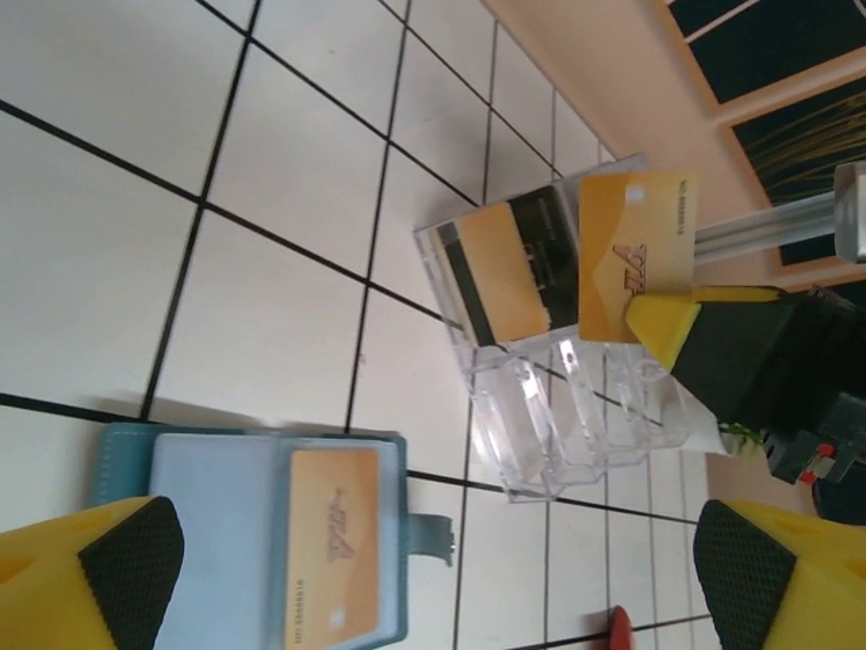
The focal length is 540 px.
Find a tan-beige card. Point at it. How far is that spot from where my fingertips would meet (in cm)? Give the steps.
Where the fingertips would meet: pixel (438, 523), depth: about 9.4 cm
Tan-beige card: pixel (636, 229), depth: about 26.1 cm
Ahead = object depth - fingertip depth = 26.1 - 9.4 = 16.7 cm
Right of the fingertips: about 9.9 cm
Down from the fingertips: about -8.2 cm
Straight-line distance = sqrt(ahead^2 + right^2 + down^2) = sqrt(16.7^2 + 9.9^2 + (-8.2)^2) = 21.1 cm
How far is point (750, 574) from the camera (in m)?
0.079
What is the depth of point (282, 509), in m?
0.231
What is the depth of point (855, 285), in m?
0.705
